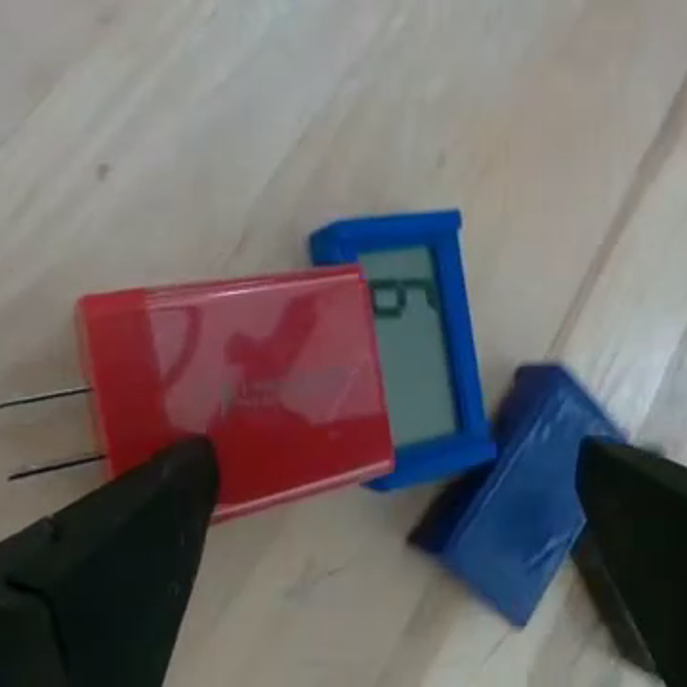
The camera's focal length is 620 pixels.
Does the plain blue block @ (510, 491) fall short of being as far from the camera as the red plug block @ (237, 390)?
no
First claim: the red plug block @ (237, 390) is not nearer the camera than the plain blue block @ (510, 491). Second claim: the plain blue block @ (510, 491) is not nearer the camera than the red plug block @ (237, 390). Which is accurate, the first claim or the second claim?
the second claim
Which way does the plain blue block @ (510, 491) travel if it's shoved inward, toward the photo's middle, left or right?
left
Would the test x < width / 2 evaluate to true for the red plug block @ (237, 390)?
yes
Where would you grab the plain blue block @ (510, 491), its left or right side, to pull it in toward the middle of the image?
left
